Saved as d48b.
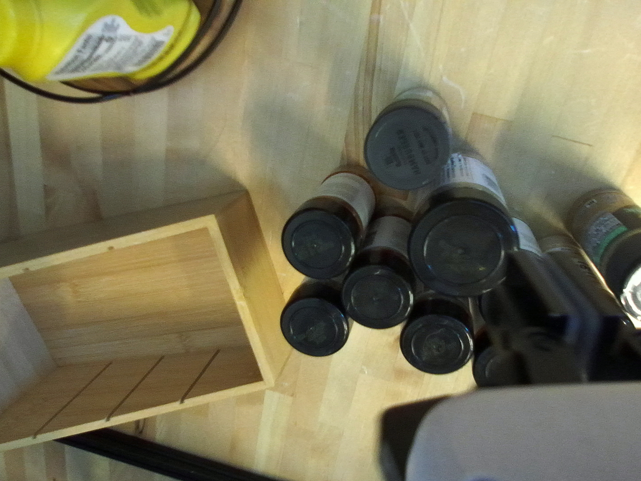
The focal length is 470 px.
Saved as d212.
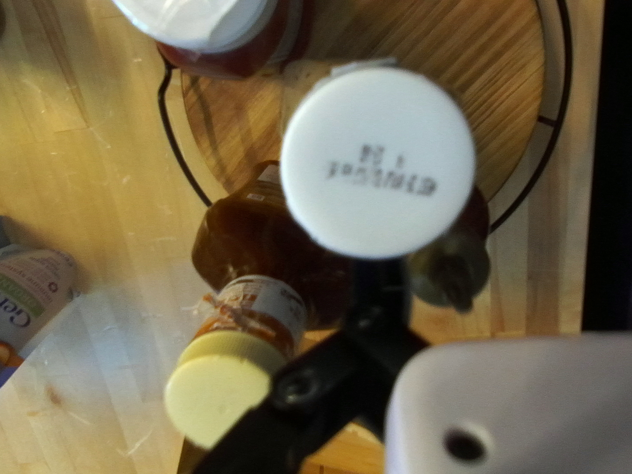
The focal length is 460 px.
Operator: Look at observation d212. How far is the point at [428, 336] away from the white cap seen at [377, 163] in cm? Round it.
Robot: The distance of the point at [428, 336] from the white cap seen at [377, 163] is about 32 cm.
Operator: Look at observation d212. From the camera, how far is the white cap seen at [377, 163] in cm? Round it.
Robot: The camera depth at the white cap seen at [377, 163] is 9 cm.
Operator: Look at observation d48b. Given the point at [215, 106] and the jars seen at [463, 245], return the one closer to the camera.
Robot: Between the point at [215, 106] and the jars seen at [463, 245], the one more in the foreground is the jars seen at [463, 245].
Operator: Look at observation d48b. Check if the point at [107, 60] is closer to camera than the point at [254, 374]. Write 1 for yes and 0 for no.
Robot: 1
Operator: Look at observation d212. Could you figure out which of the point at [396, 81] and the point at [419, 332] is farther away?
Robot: Of the point at [396, 81] and the point at [419, 332], the one with the larger depth is the point at [419, 332].
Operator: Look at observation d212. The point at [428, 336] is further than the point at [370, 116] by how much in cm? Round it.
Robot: The depth of the point at [428, 336] minus the depth of the point at [370, 116] comes out to 29 cm.
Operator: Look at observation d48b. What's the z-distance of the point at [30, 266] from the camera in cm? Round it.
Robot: In camera coordinates, the point at [30, 266] has a depth of 34 cm.
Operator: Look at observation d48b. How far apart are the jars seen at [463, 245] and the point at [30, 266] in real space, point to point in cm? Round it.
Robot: Measured point to point, the jars seen at [463, 245] and the point at [30, 266] are 30 cm apart.
